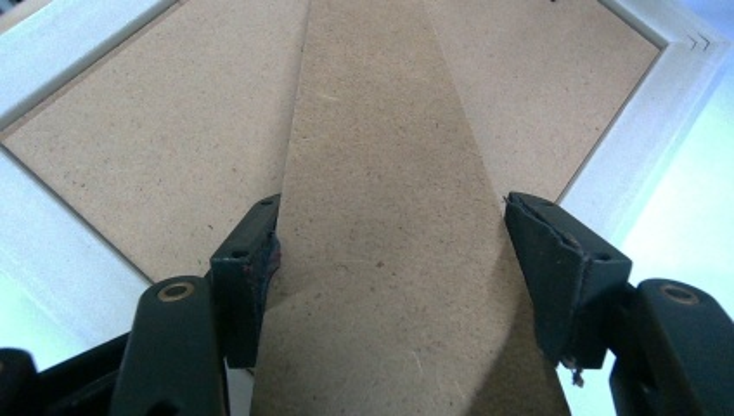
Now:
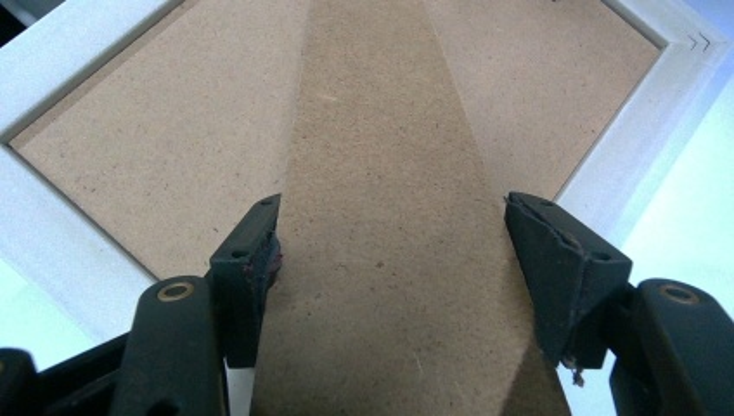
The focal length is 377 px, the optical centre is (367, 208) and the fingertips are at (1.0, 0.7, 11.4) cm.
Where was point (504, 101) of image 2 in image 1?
[506, 98]
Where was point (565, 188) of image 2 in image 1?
[571, 184]
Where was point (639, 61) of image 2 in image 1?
[640, 60]
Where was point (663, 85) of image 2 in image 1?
[666, 84]
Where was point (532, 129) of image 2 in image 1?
[535, 126]
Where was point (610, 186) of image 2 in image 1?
[617, 183]
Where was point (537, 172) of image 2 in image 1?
[542, 169]
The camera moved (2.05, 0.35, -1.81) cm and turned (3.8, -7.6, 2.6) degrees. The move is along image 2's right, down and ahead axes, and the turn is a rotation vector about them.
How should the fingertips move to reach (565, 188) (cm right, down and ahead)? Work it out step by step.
Match in image 1: (571, 184)
Lens distortion: small
With the camera's turn undone = (571, 184) rotated by (-3.8, 7.6, -2.6) degrees = (639, 197)
Shift in x = 639 - 565 = 74 px
Pixels from centre = 639 - 367 = 272 px
Depth = (focal length × move right - pixels from centre × move ahead) / shift = (377 × 2.05 - 272 × (-1.81)) / 74 = (772.85 - (-492.32)) / 74 = 1265.17 / 74 = 17.1 cm
Right of the camera = (x - centre x) × depth / focal length = (565 - 367) × 17.1 / 377 = 9.0 cm
Down from the camera = (y - centre y) × depth / focal length = (188 - 208) × 17.1 / 377 = -0.9 cm
From the fingertips = (right, down, depth) - fingertips = (9.0, -0.9, 17.1) - (1.0, 0.7, 11.4) = (8.0, -1.6, 5.7) cm
Between the fingers? no
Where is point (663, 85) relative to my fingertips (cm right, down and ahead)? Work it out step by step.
Match in image 1: (666, 84)
Lens distortion: small
With the camera's turn undone = (666, 84) rotated by (-3.8, 7.6, -2.6) degrees = (743, 82)
Shift in x = 743 - 663 = 80 px
Pixels from centre = 743 - 367 = 376 px
Depth = (focal length × move right - pixels from centre × move ahead) / shift = (377 × 2.05 - 376 × (-1.81)) / 80 = (772.85 - (-680.56)) / 80 = 1453.41 / 80 = 18.2 cm
Right of the camera ≈ 14.5 cm
Down from the camera ≈ -6.0 cm
From the fingertips = (right, down, depth) - fingertips = (14.5, -6.0, 18.2) - (1.0, 0.7, 11.4) = (13.5, -6.7, 6.8) cm
Between the fingers? no
